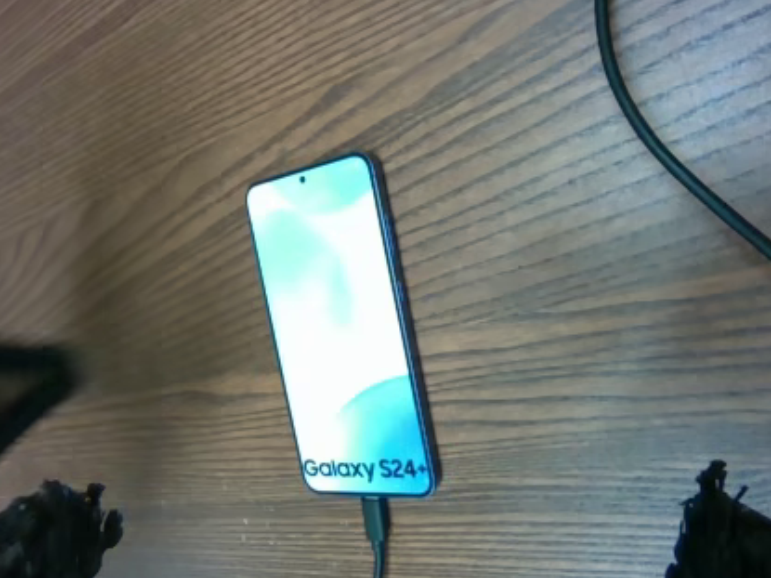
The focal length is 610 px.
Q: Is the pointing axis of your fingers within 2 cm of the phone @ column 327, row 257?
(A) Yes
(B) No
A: (B) No
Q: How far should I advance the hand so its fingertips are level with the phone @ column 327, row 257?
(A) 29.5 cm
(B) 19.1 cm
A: (B) 19.1 cm
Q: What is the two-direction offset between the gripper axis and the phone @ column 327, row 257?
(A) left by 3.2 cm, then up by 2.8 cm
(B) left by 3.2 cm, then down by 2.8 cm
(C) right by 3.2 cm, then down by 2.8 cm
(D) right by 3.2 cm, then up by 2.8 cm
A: (B) left by 3.2 cm, then down by 2.8 cm
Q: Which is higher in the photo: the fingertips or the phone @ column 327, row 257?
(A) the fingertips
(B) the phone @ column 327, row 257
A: (B) the phone @ column 327, row 257
